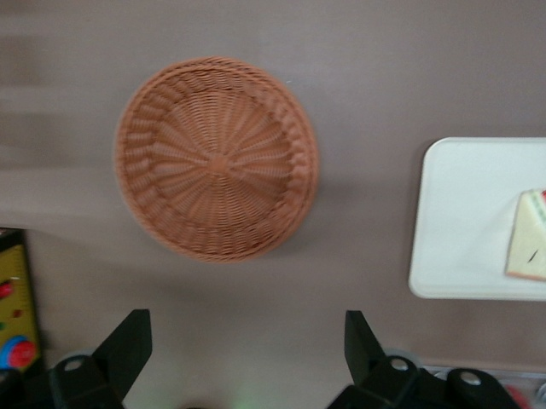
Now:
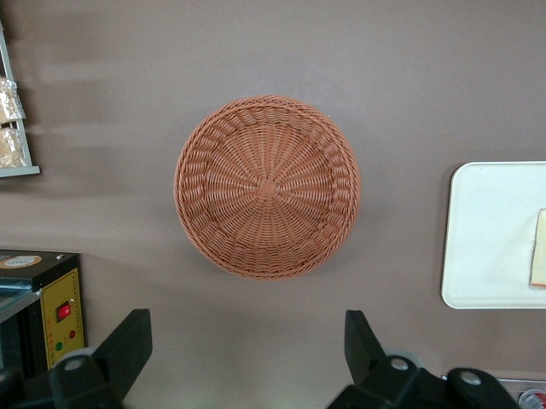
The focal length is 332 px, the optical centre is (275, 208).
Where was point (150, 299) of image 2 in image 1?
[101, 279]
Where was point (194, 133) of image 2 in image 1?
[132, 99]
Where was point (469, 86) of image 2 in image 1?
[448, 49]
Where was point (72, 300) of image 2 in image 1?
[15, 278]
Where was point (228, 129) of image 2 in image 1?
[173, 96]
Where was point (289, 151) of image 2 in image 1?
[243, 121]
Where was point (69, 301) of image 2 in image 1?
[11, 279]
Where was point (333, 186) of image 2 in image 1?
[291, 161]
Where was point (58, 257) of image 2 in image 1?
[0, 233]
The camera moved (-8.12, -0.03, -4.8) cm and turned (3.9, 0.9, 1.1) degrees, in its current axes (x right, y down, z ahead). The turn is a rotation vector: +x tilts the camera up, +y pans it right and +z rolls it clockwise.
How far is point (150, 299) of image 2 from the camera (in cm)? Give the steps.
Match in image 1: (101, 279)
Lens distortion: small
Without the rotation = (101, 279) rotated by (-3.9, -0.9, -1.1) degrees = (93, 307)
Shift in x = 93 - 150 = -57 px
Pixels from centre = 93 - 275 = -182 px
Depth = (focal length * move right - pixels from centre * move ahead) / shift = (332 * (-8.12) - (-182) * (-4.8)) / (-57) = (-2695.84 - 873.6) / (-57) = -3569.44 / (-57) = 62.6 cm
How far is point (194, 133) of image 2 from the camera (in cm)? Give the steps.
Match in image 1: (132, 99)
Lens distortion: small
Without the rotation = (132, 99) rotated by (-3.9, -0.9, -1.1) degrees = (127, 126)
Shift in x = 127 - 194 = -67 px
Pixels from centre = 127 - 275 = -148 px
Depth = (focal length * move right - pixels from centre * move ahead) / shift = (332 * (-8.12) - (-148) * (-4.8)) / (-67) = (-2695.84 - 710.4) / (-67) = -3406.24 / (-67) = 50.8 cm
